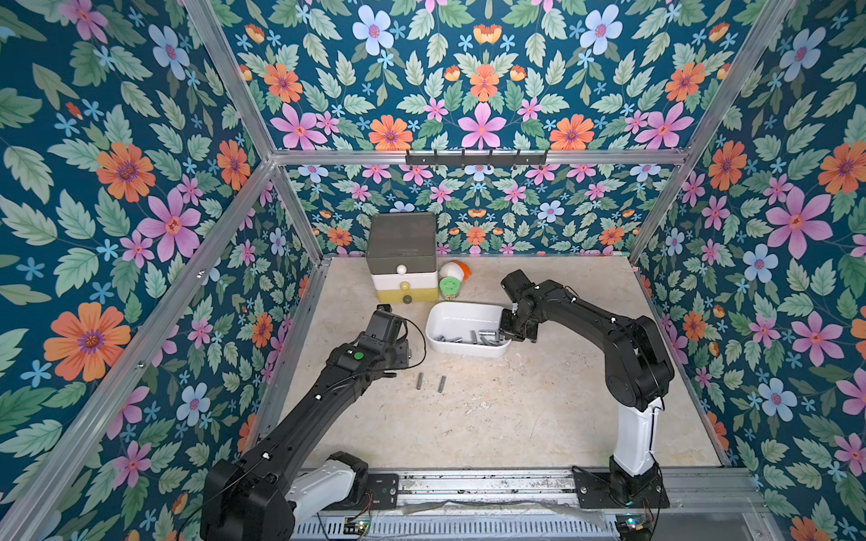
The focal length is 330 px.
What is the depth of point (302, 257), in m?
1.184
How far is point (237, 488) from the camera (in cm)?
43.8
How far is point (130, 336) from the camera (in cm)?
57.0
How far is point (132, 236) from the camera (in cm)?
57.6
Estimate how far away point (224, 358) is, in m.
0.806
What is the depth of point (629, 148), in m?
0.946
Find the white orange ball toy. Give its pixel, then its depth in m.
(456, 269), 1.109 m
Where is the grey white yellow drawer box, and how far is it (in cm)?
(402, 254), 94.2 cm
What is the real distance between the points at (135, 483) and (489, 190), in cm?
104.9
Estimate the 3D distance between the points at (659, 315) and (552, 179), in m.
0.587
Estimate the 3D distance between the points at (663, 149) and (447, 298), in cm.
77.1
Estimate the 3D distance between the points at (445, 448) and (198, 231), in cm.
75.4
